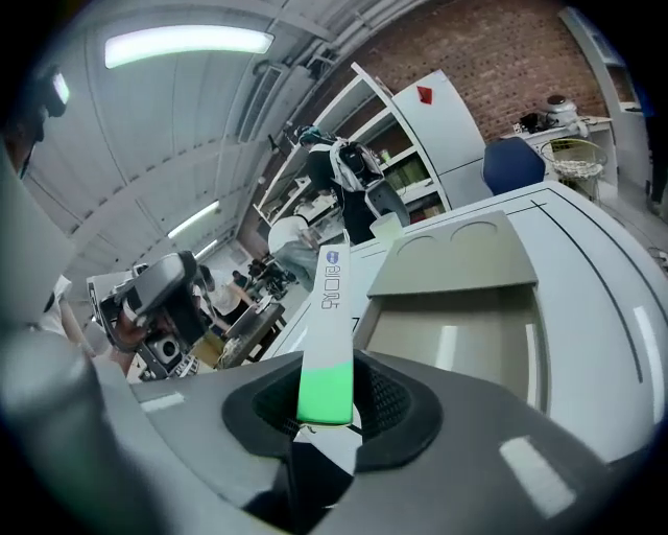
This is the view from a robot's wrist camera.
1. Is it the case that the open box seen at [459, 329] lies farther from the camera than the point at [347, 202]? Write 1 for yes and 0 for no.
0
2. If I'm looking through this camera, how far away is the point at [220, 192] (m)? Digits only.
3.02
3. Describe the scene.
A gripper holds a long white object with a green end above a white table with a beige bin on it. Behind the table are shelves, a brick wall and a blue chair. Several people are standing or working in the room under bright ceiling lights.
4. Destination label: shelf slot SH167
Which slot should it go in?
It should go in shelf slot SH167.
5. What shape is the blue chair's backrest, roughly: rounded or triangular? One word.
Rounded
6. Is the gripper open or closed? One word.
Closed
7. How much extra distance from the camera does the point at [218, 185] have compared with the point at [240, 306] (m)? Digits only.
0.99
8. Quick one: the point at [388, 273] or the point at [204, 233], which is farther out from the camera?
point at [204, 233]
